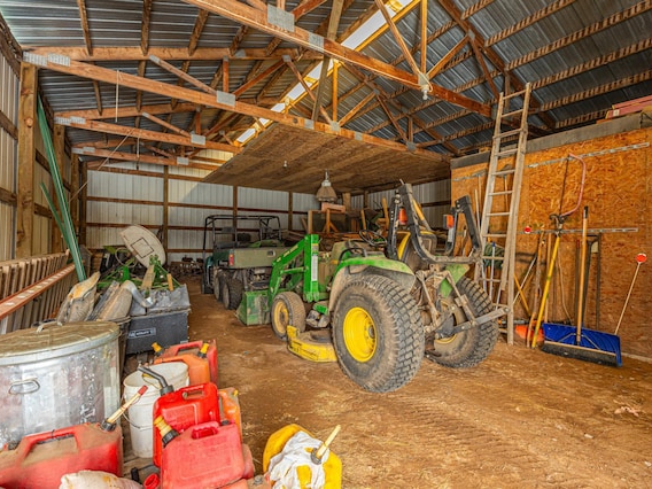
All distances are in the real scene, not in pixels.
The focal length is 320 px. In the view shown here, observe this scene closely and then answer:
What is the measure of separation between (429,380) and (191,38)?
21.1ft

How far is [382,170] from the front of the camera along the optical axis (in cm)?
1015

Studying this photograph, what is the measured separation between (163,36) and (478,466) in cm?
699

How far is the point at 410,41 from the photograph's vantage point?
676 centimetres

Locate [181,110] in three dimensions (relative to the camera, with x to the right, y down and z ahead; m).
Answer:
(-3.70, -3.44, 8.48)

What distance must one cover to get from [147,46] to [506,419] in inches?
280

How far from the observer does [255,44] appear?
638 cm

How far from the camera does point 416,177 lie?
11230 millimetres

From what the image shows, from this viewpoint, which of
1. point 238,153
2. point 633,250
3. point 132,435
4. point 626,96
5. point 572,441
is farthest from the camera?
point 238,153

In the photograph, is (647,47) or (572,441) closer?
(572,441)

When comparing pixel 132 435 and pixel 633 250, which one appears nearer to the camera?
pixel 132 435

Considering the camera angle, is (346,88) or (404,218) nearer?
(404,218)

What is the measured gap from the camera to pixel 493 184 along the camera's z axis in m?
5.67

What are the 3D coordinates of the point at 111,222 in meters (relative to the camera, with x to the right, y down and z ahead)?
(-7.83, -0.82, 12.16)

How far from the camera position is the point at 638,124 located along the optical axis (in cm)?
423

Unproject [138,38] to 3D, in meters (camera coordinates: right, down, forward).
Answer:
(-3.05, -3.36, 5.39)

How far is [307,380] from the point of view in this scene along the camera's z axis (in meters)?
3.51

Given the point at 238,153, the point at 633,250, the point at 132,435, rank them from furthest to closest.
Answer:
the point at 238,153
the point at 633,250
the point at 132,435

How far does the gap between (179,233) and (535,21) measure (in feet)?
41.9

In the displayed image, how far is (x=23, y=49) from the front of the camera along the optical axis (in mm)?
4905

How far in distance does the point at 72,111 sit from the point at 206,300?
5.32 m

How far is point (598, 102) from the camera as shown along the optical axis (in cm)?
653

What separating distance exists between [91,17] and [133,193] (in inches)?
350
